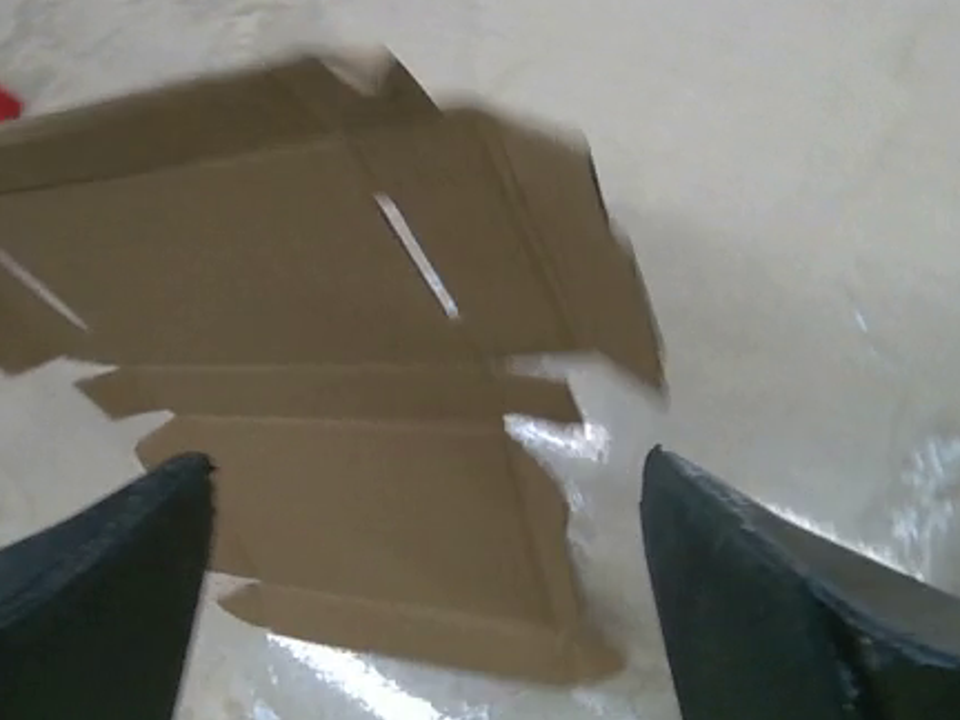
Prompt: Tell me how much farther the gripper must advance to line up with the box @ (307, 256).
Response: 69 mm

Prompt: Looking at the image, is the box @ (307, 256) situated on the gripper's left or right?
Response: left

